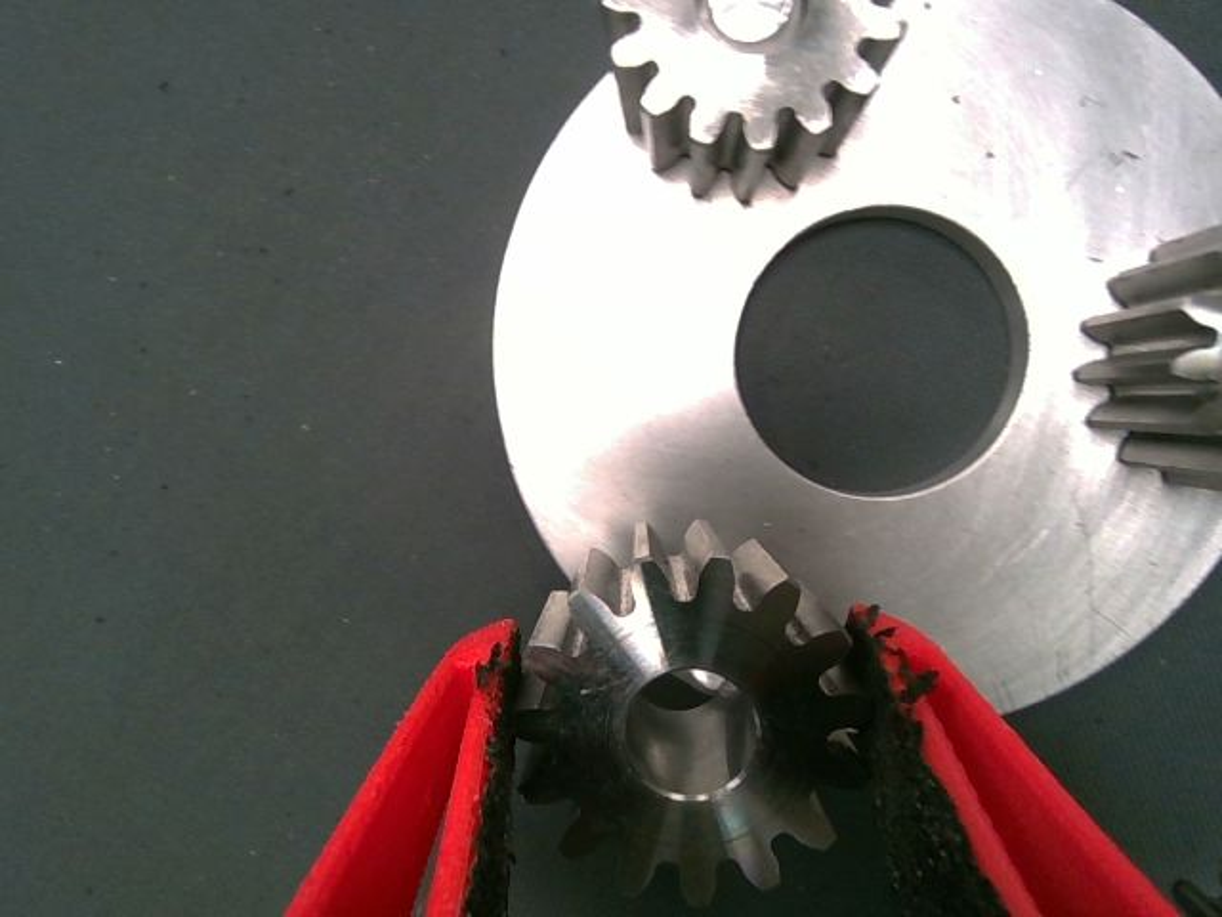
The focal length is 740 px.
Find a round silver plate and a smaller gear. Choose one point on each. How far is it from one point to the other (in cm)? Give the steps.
Round silver plate: pixel (631, 440), depth ≈ 13.2 cm
Smaller gear: pixel (688, 734), depth ≈ 9.4 cm
Offset across the image ≈ 3.9 cm
Depth offset = 13.2 - 9.4 = 3.8 cm
Straight-line distance = √(offset across the image² + depth offset²) = √(3.9² + 3.8²) = 5.4 cm
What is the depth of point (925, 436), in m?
0.134
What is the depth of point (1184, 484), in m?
0.119
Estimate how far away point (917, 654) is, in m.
0.081
